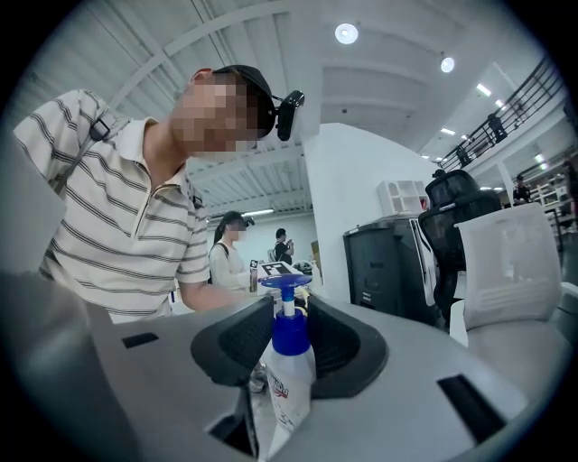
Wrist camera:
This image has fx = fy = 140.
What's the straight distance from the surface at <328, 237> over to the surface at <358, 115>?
518.9 centimeters
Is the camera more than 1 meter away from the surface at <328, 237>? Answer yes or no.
yes
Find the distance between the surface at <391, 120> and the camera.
360.7 centimeters
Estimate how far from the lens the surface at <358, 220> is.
213.7 centimeters
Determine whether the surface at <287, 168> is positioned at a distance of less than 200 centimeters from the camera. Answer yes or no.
no
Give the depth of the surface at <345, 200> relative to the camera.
219.6 centimeters
